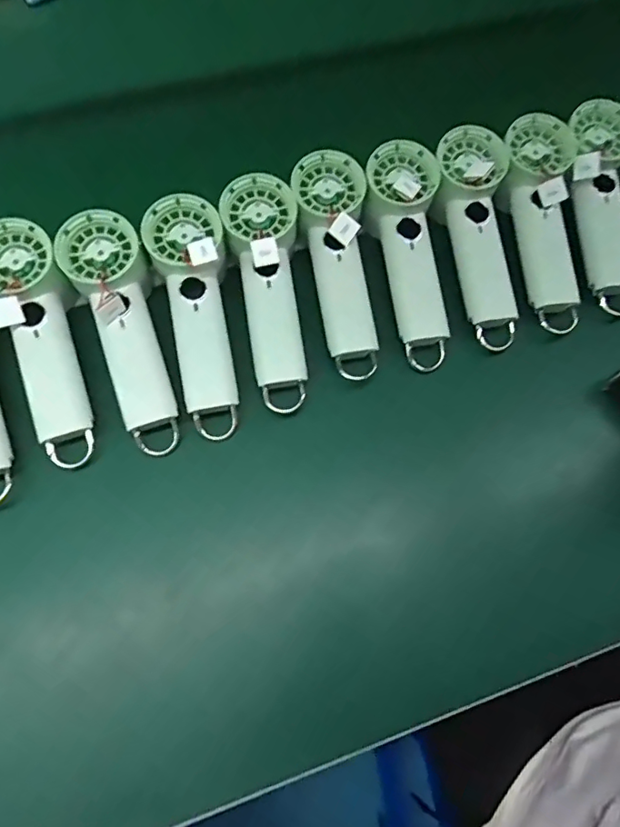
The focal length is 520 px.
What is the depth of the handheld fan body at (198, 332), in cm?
43.0
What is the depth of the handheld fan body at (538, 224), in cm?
47.2
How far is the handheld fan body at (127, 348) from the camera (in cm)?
42.9
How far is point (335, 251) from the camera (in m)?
0.433
